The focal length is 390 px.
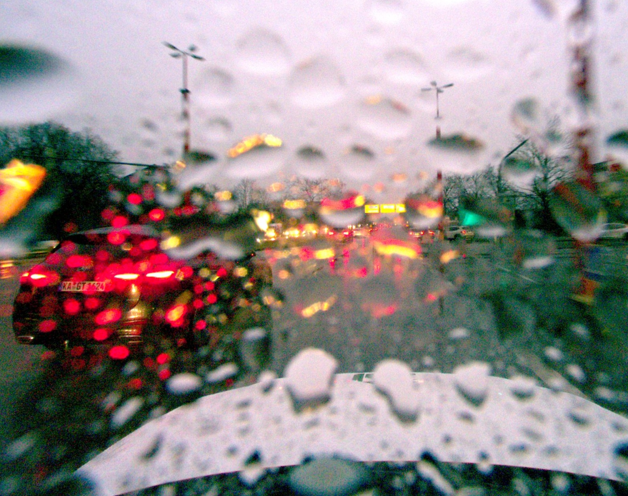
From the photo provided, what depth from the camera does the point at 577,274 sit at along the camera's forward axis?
19.0ft

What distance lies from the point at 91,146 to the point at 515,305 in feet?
166

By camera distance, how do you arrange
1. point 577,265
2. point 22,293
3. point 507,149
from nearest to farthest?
point 22,293
point 577,265
point 507,149

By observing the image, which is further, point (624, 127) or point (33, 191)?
point (33, 191)

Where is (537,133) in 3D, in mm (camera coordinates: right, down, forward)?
(10396, -5217, 16237)

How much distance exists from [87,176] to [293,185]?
2534 centimetres

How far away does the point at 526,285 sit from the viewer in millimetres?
9007

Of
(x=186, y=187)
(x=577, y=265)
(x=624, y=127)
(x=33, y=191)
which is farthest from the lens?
(x=33, y=191)

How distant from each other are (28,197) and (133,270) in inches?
2123

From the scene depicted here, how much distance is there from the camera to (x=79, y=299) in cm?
407

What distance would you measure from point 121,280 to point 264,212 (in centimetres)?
2383

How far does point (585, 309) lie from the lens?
5724mm

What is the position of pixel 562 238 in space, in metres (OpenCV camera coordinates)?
(4.16, -0.15, 5.88)

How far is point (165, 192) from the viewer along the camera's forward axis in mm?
24413

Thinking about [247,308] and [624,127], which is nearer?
[247,308]

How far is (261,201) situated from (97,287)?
78.2 feet

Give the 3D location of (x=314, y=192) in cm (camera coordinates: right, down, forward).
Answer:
(51, -841, 5946)

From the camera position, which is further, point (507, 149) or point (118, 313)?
point (507, 149)

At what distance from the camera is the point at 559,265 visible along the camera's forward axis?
5924 millimetres

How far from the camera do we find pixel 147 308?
14.2 ft

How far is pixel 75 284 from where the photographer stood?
406 centimetres

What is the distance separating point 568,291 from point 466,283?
4.49 metres

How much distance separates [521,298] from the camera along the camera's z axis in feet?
23.7
